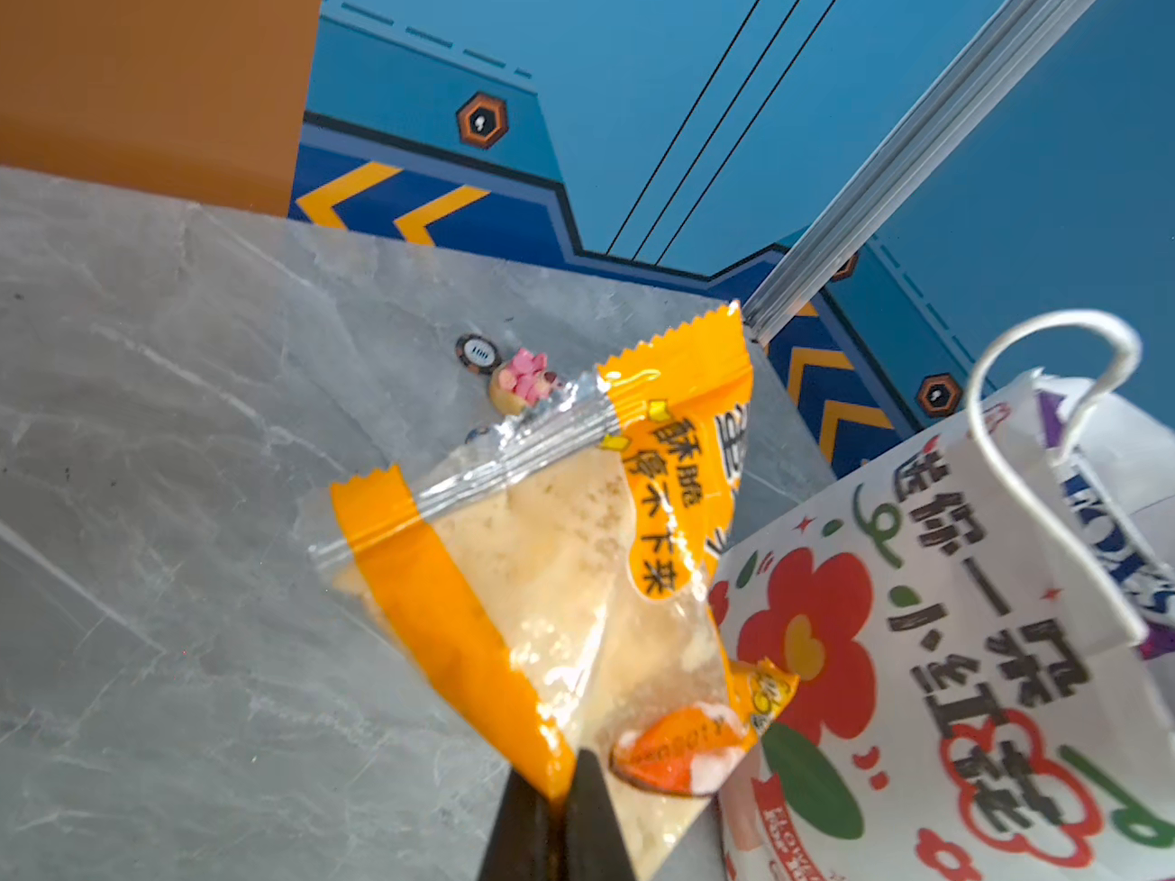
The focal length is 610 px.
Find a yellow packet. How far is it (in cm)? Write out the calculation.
Position in the image: (532, 569)
Edge pixels: (519, 419), (700, 809)
Span in pixels = √((700 − 519)² + (809 − 419)²) = 430 px
Real span ≈ 6.3 cm
Distance = focal length × real span / span in pixels = 610 × 6.3 / 430 = 8.9 cm
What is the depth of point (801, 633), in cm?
31.0
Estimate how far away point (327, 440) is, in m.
0.398
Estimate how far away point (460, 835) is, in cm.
30.8
